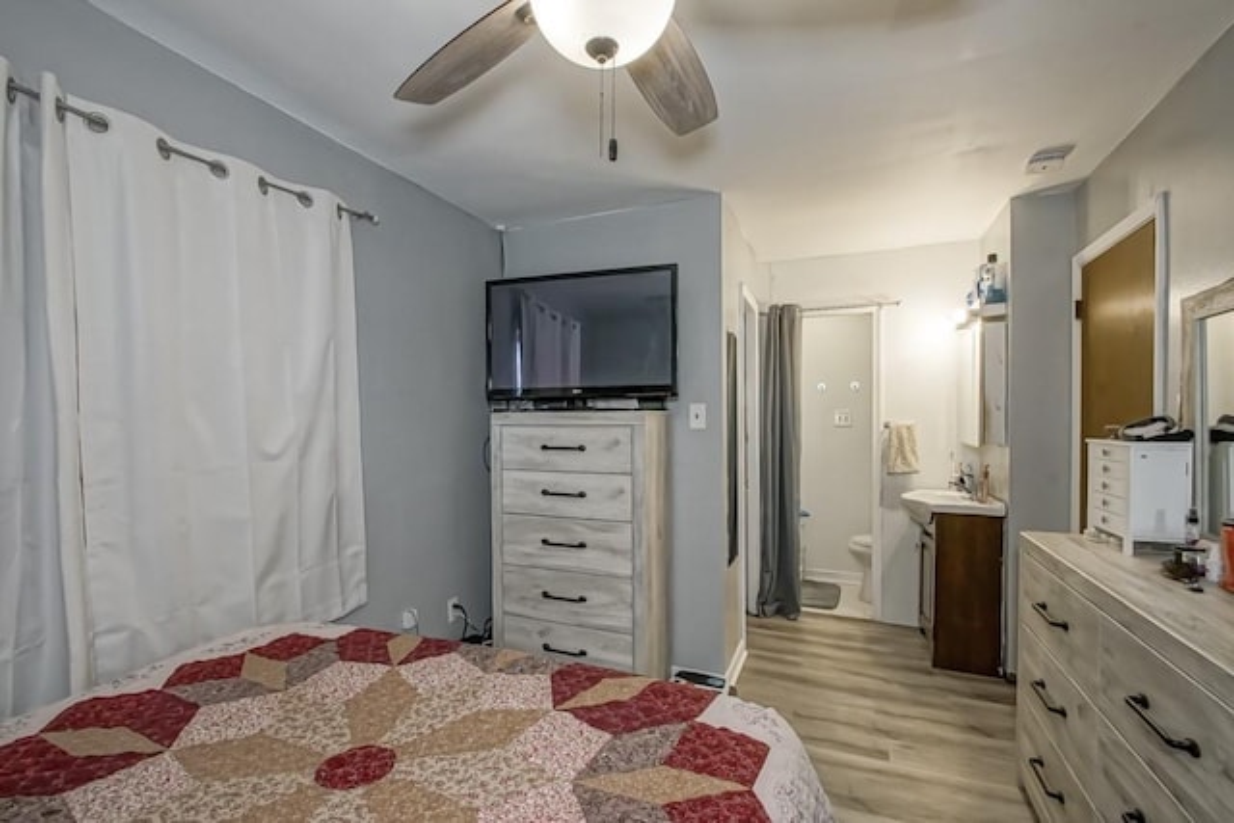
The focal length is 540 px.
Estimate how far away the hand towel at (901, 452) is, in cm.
356.8
